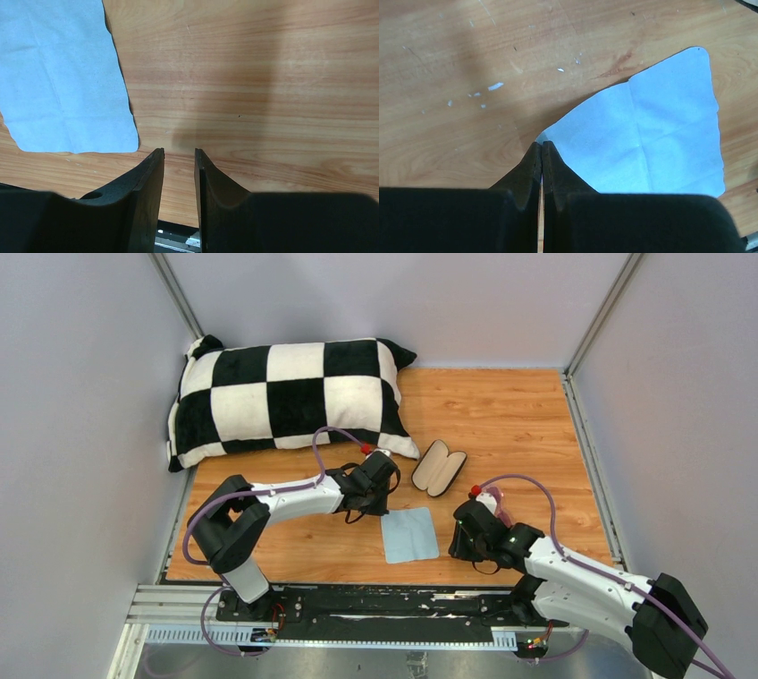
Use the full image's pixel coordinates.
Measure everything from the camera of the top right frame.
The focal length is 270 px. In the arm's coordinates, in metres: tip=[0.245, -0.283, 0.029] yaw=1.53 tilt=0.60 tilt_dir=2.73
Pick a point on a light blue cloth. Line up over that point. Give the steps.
Light blue cloth: pixel (650, 128)
Where the gripper would land: (536, 131)
Gap right in the picture ≈ 0.079 m
Gap up in the picture ≈ -0.003 m
Picture right, in the arm's axes = (cos(yaw), sin(yaw)) = (cos(1.53), sin(1.53)) = (0.041, 0.999)
Picture up, in the arm's axes = (-sin(yaw), cos(yaw)) = (-0.999, 0.041)
Move = gap right · picture right + gap up · picture up = 0.079 · (0.041, 0.999) + (-0.003) · (-0.999, 0.041) = (0.006, 0.079) m
New position = tip + move = (0.245, -0.283) + (0.006, 0.079) = (0.251, -0.204) m
Distance to move = √(0.006² + 0.079²) = 0.079 m
Lined up to begin with (within 0.02 m)? 0.079 ≥ 0.02, so no
